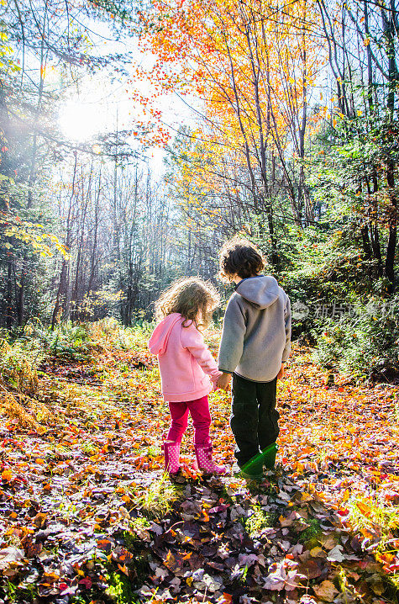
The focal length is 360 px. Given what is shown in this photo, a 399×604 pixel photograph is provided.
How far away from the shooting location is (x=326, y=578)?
204cm

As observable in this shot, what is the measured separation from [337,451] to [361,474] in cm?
53

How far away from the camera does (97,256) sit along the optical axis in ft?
83.6

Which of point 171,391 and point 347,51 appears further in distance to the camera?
point 347,51

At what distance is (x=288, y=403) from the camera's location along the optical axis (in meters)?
6.03

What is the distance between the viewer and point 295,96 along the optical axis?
11491 millimetres

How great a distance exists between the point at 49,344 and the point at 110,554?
7362mm

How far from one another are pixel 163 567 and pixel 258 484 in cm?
118

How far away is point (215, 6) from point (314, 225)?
6527 mm

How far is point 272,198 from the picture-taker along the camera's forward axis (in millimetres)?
10447

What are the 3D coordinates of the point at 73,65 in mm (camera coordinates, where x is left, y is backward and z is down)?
(1901, -5591, -3565)

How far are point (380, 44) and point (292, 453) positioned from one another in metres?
7.72

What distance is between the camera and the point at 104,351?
9.99 metres

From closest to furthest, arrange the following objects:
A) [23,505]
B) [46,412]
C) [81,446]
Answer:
1. [23,505]
2. [81,446]
3. [46,412]

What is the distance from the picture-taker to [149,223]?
31.4m

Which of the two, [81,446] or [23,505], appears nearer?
[23,505]

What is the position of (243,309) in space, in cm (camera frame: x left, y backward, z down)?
(-38, -318, 6)

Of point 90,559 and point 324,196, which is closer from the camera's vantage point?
point 90,559

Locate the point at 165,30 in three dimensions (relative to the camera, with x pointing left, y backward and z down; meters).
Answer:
(1.05, -11.63, -8.50)

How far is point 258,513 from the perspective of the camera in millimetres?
2730

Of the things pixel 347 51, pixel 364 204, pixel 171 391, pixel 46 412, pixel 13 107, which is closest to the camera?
pixel 171 391

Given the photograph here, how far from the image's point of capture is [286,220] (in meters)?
10.6

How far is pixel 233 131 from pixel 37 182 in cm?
676
